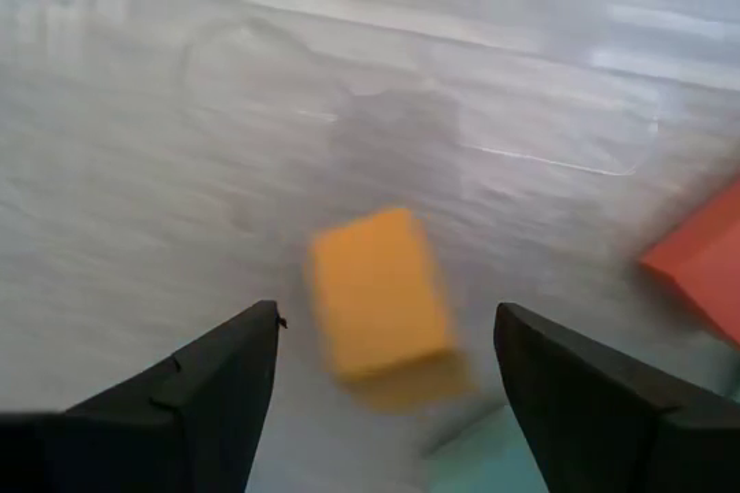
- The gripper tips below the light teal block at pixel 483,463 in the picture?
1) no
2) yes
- 1
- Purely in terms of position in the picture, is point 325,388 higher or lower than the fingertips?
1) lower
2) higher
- 1
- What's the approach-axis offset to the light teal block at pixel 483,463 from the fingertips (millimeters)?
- 6 millimeters
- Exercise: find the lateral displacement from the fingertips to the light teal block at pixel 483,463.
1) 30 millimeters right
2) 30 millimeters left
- 1
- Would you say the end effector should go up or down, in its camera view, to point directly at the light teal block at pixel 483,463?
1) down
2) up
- 1
